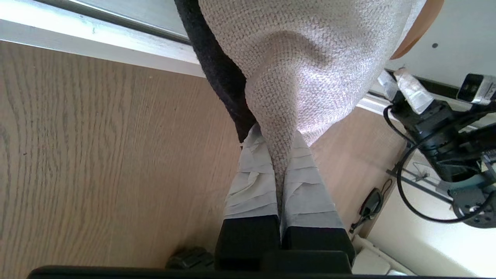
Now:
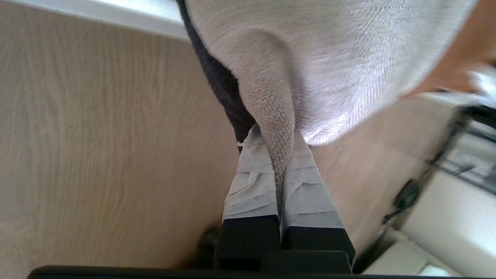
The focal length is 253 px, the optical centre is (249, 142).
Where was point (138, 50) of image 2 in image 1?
[102, 75]
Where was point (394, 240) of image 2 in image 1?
[361, 247]
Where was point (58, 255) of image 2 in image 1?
out of view
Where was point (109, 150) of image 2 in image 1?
[68, 177]
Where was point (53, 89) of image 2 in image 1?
[5, 116]
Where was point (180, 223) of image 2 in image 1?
[146, 247]
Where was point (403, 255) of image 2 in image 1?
[369, 261]
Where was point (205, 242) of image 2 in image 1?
[172, 264]
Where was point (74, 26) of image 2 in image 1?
[31, 52]
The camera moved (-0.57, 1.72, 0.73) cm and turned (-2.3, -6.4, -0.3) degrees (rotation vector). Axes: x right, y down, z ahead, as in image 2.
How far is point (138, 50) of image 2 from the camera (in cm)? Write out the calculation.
In image 1: (102, 75)
Lens distortion: small
With the camera's turn undone = (102, 75) rotated by (2.3, 6.4, 0.3) degrees = (137, 67)
Disparity in y = 67 - 50 = 17 px
Pixels from centre = 67 - 142 = -75 px
Depth = (focal length * move down - pixels from centre * move ahead) / disparity = (253 * 1.72 - (-75) * 0.73) / 17 = (435.16 - (-54.75)) / 17 = 489.91 / 17 = 28.8 cm
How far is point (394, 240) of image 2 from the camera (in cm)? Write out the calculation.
In image 1: (361, 247)
Lens distortion: small
With the camera's turn undone = (361, 247) rotated by (2.3, 6.4, 0.3) degrees = (394, 242)
Disparity in y = 242 - 240 = 2 px, too small to triangulate
Depth by eye ~ 245.4 cm
